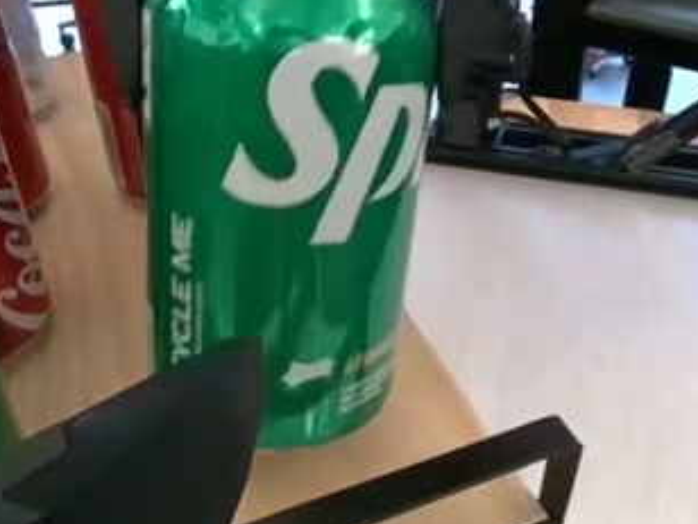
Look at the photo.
Query: Can you tell me whether the point at column 513, row 345 or the green can @ column 288, row 168 is closer to the camera? Use a full sentence.
Result: Comparing how far the point at column 513, row 345 and the green can @ column 288, row 168 are from the camera, the nearer is the green can @ column 288, row 168.
Query: What is the range offset of the point at column 667, row 150 behind the point at column 350, row 139? Use a full sentence.
Result: The range offset of the point at column 667, row 150 beyond the point at column 350, row 139 is 437 millimetres.
Query: Of the point at column 640, row 85 and the point at column 320, row 314, which lies nearer to the camera? Use a full sentence.
Result: Between the point at column 640, row 85 and the point at column 320, row 314, the one that comes first in depth is the point at column 320, row 314.
Query: What depth does the camera see the point at column 690, row 350 at? Use a full sentence.
Result: The point at column 690, row 350 is at a depth of 457 millimetres.
Query: What's the camera depth reading for the point at column 495, row 513? Use a full sentence.
Result: From the viewpoint of this photo, the point at column 495, row 513 is 200 millimetres away.
Query: Give an estimate of the distance between the point at column 690, row 350 and the green can @ column 288, row 168. Use a full sentence.
Result: As the crow flies, the point at column 690, row 350 to the green can @ column 288, row 168 is 391 millimetres.
Query: Estimate the distance that separates the point at column 640, row 85 and the point at column 667, row 150. Use a full sentence.
Result: The actual distance between the point at column 640, row 85 and the point at column 667, row 150 is close to 349 millimetres.
